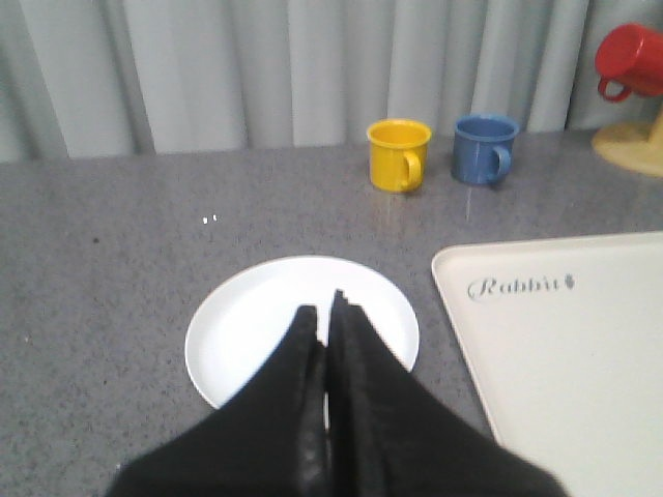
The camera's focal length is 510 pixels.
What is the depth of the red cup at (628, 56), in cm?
63.2
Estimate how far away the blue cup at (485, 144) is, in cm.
65.8
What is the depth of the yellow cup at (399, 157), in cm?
65.2
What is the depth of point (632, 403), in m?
0.364
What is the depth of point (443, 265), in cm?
49.7
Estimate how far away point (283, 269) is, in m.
0.485
